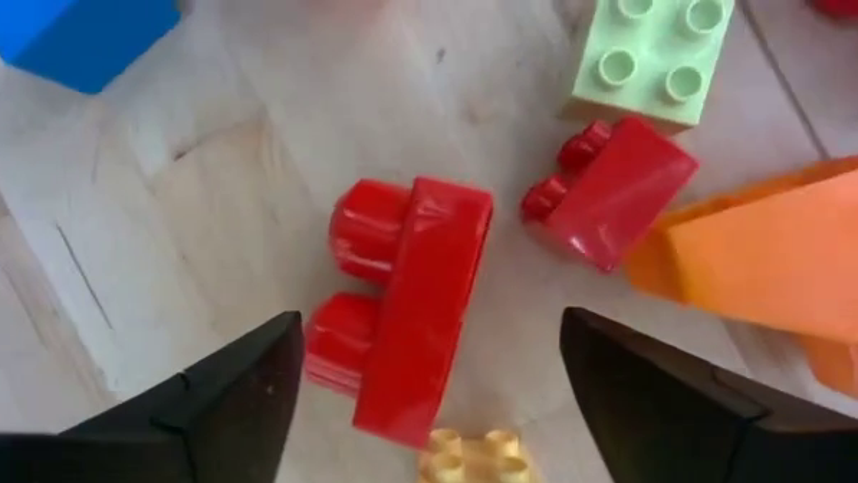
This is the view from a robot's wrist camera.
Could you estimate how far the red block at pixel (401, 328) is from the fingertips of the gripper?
1.0 cm.
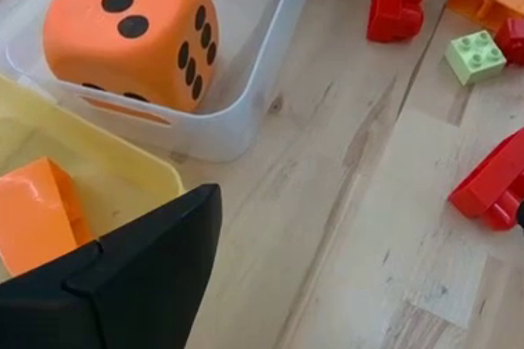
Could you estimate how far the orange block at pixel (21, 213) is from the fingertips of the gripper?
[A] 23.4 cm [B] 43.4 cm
[A]
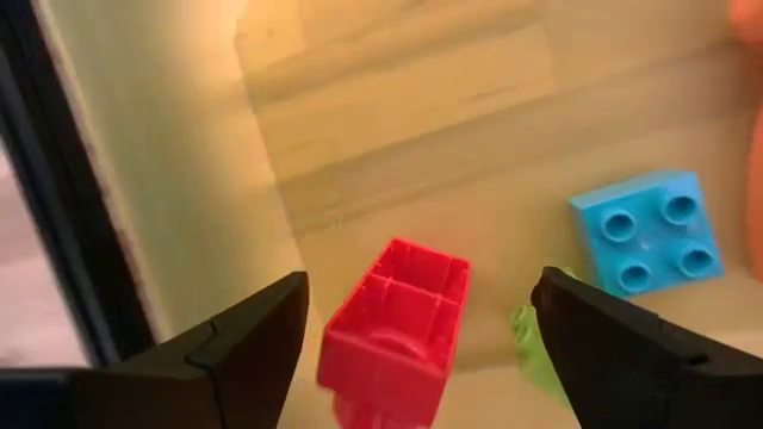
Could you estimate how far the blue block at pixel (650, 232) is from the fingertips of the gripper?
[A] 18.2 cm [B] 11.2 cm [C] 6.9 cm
[C]
